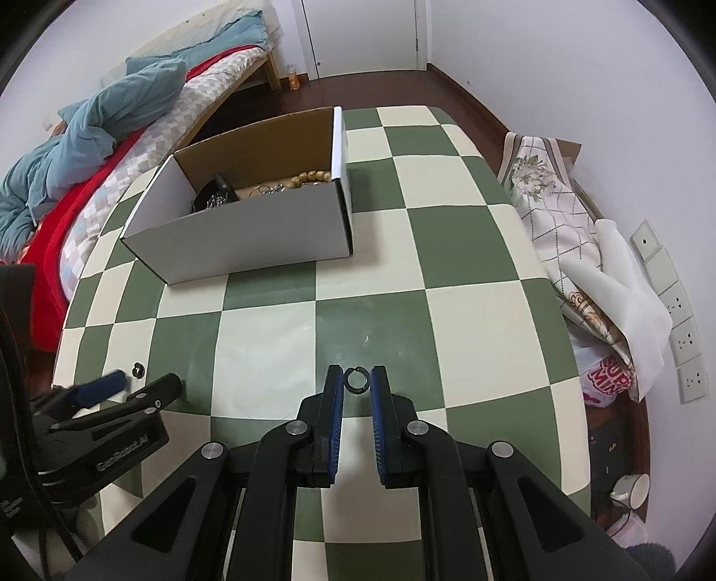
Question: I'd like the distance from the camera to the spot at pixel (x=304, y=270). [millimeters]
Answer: The image puts the spot at pixel (x=304, y=270) at a depth of 205 mm.

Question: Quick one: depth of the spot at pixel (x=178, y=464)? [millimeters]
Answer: The spot at pixel (x=178, y=464) is at a depth of 143 mm.

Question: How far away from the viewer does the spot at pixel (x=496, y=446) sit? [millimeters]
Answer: The distance from the camera to the spot at pixel (x=496, y=446) is 60 mm.

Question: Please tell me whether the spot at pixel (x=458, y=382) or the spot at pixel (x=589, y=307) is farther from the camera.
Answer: Between the spot at pixel (x=458, y=382) and the spot at pixel (x=589, y=307), the object deeper in the scene is the spot at pixel (x=589, y=307).

